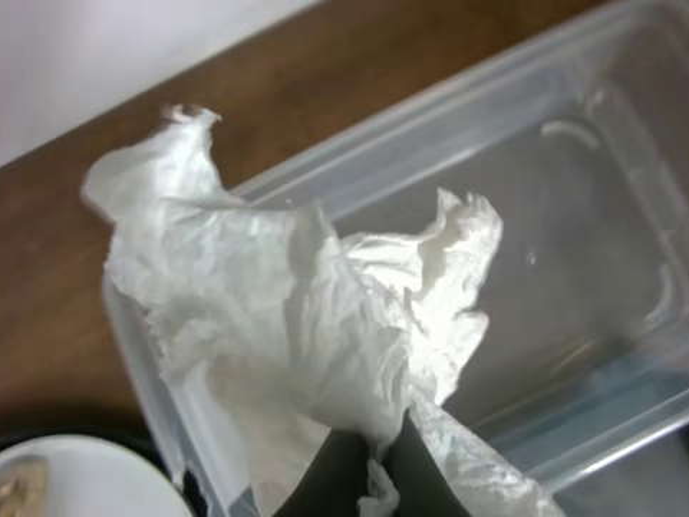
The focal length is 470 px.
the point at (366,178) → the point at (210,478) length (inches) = 7
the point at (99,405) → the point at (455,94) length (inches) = 12
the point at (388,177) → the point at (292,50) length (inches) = 5
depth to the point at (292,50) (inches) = 14
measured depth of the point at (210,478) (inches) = 9
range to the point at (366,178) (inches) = 11
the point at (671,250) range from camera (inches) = 12
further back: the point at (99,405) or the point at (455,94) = point at (99,405)
